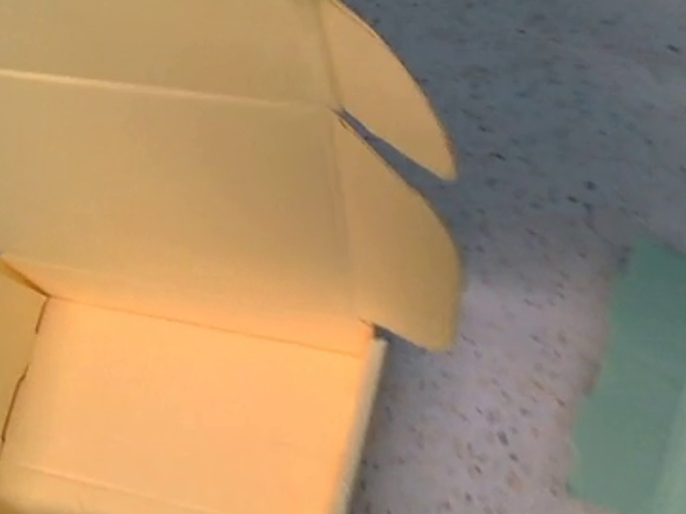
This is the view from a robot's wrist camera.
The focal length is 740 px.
point (649, 208) camera distance: 28.8 cm.
camera range to point (291, 348): 29.0 cm.
foreground pick, point (223, 155) vs point (611, 193): Point (223, 155).
point (518, 295) camera range: 28.5 cm.
point (518, 295) → point (611, 193) length: 5.5 cm.
proximity winner point (57, 361) vs point (556, 469): Point (556, 469).
